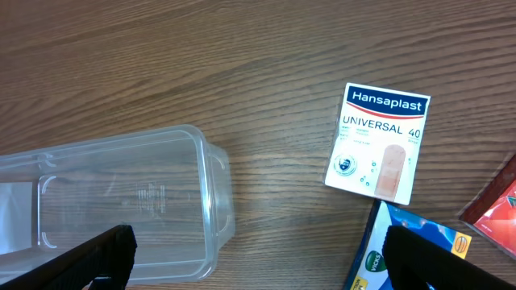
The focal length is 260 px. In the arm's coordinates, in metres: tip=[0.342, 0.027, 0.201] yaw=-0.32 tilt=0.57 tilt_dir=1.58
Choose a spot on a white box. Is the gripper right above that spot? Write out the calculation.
White box: at (379, 135)
Going straight down, the gripper lands at: (293, 194)
Gap right in the image ≈ 0.084 m
Gap up in the image ≈ 0.061 m
Image right, in the arm's axes = (cos(yaw), sin(yaw)) = (cos(-0.32), sin(-0.32)) = (0.949, -0.315)
Image up, in the arm's axes = (-sin(yaw), cos(yaw)) = (0.315, 0.949)
Move = gap right · image right + gap up · image up = 0.084 · (0.949, -0.315) + 0.061 · (0.315, 0.949) = (0.099, 0.031) m
New position = tip + move = (0.342, 0.027) + (0.099, 0.031) = (0.441, 0.058) m
Distance to move = √(0.099² + 0.031²) = 0.104 m
Lined up (within 0.02 m)? 0.104 ≥ 0.02, so no
